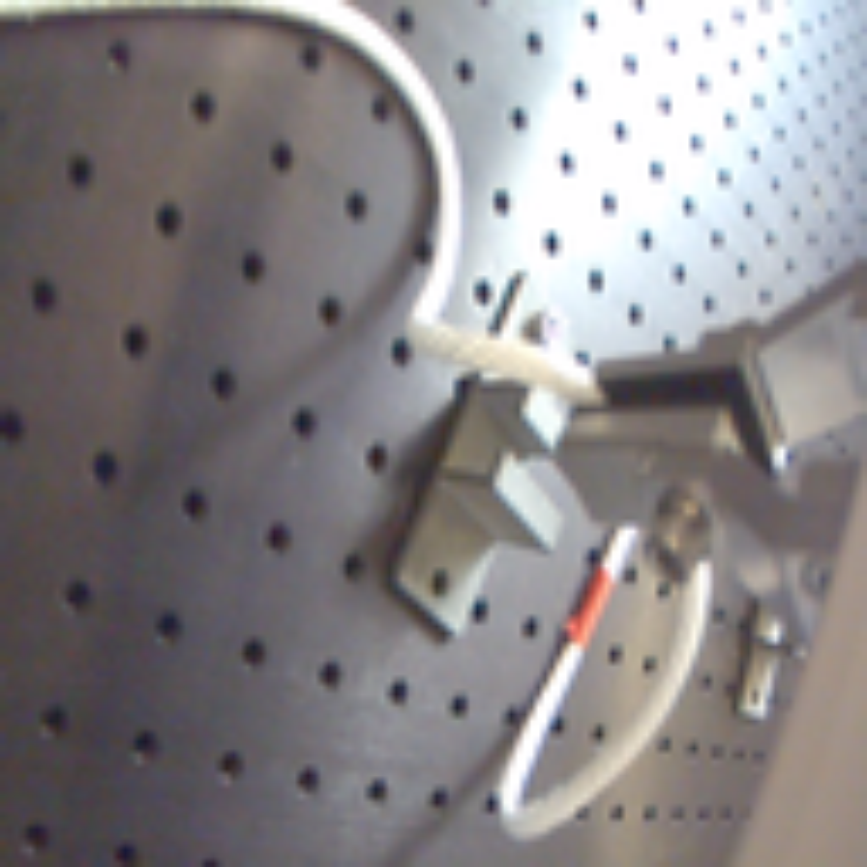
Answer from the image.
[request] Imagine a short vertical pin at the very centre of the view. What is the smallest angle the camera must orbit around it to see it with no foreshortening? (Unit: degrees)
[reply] 54 degrees
